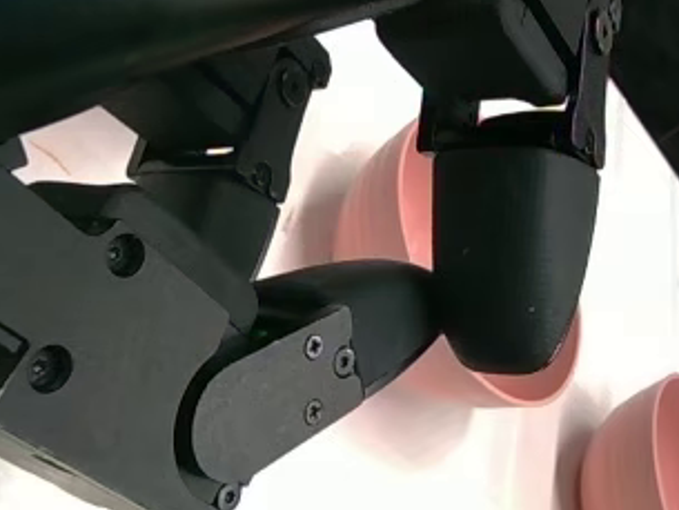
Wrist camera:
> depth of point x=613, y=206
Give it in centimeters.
Looking through the camera, point x=613, y=206 is about 59.0 cm away.
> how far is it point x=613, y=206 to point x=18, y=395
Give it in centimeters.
The real-world distance between point x=613, y=206 and point x=18, y=395 is approximately 55.2 cm.
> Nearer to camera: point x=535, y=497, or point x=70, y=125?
Of point x=535, y=497 and point x=70, y=125, the one in front from the camera's view is point x=70, y=125.
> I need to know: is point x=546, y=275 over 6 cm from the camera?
Yes.
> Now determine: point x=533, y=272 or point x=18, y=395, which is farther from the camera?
For point x=533, y=272 versus point x=18, y=395, the deeper object is point x=533, y=272.
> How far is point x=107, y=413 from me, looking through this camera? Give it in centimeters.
Point x=107, y=413 appears at a camera distance of 9.1 cm.
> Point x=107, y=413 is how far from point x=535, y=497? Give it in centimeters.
Measured in 3D, the distance from point x=535, y=497 to point x=107, y=413 is 34.3 cm.
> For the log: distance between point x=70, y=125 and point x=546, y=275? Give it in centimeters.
From point x=70, y=125 to point x=546, y=275 it is 18.3 cm.
